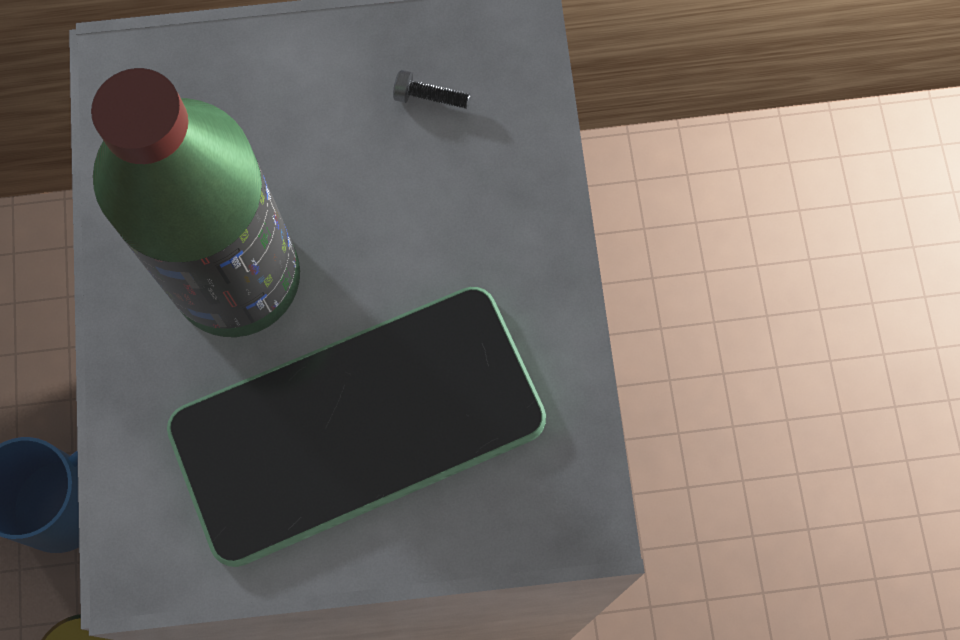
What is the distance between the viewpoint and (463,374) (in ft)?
1.91

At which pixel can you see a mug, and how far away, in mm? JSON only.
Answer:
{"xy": [39, 495], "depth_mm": 1168}

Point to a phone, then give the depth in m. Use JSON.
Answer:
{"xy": [354, 425], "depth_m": 0.576}

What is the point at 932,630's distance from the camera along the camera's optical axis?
3.707ft

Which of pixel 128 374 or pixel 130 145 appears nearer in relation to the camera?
pixel 130 145

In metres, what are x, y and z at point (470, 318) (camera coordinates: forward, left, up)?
(0.590, 0.004, 0.001)

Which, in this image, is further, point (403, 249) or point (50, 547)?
point (50, 547)

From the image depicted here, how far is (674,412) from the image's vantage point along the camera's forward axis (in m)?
1.19

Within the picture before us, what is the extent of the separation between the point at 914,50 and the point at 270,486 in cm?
118.6

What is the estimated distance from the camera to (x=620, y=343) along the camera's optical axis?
3.962 feet

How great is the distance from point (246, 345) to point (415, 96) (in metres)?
0.14

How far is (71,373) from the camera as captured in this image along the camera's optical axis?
1.21 m

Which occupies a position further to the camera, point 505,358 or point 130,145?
point 505,358

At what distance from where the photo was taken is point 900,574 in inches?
45.04

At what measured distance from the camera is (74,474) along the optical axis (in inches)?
42.66

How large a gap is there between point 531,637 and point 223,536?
0.49 m

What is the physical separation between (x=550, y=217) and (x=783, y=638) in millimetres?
654

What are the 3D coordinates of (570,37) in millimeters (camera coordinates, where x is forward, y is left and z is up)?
(1384, -97, 302)

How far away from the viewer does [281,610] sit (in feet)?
1.84
